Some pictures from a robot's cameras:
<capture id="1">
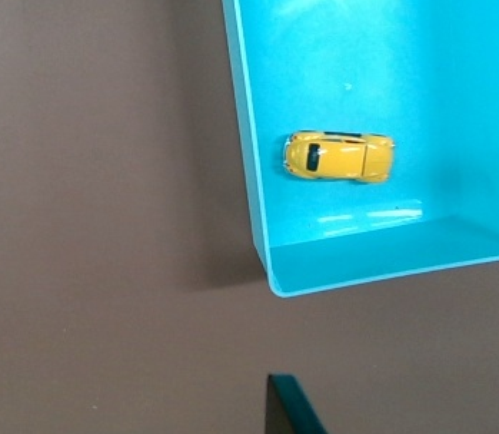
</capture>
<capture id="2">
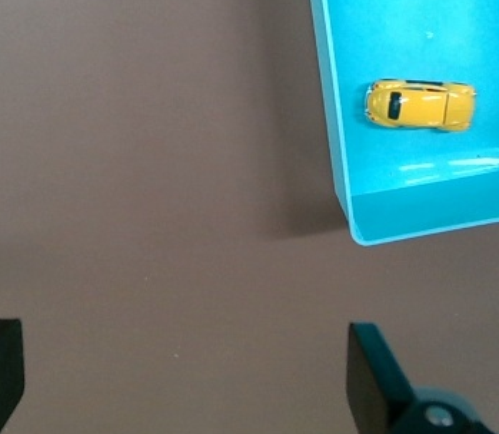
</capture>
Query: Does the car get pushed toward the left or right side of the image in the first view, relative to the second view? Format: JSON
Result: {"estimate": "left"}
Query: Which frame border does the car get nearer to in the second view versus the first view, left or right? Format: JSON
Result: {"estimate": "right"}
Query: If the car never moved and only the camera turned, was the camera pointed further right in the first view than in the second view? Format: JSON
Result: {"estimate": "yes"}
